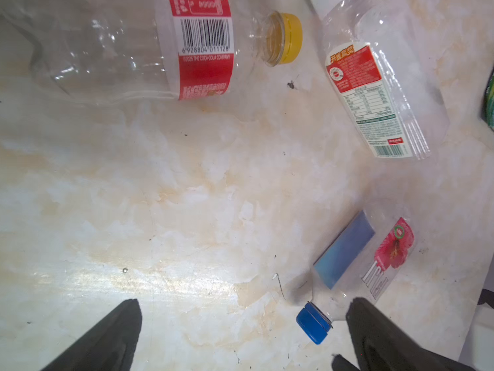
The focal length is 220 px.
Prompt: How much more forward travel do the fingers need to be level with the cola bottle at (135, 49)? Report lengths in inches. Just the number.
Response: 2.5

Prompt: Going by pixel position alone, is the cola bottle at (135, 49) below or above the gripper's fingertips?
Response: Above.

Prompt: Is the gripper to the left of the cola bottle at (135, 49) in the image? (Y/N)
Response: N.

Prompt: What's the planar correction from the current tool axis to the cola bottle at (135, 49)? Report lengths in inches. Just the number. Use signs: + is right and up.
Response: -2.0, 3.8

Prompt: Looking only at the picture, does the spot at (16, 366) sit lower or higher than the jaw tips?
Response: Lower.

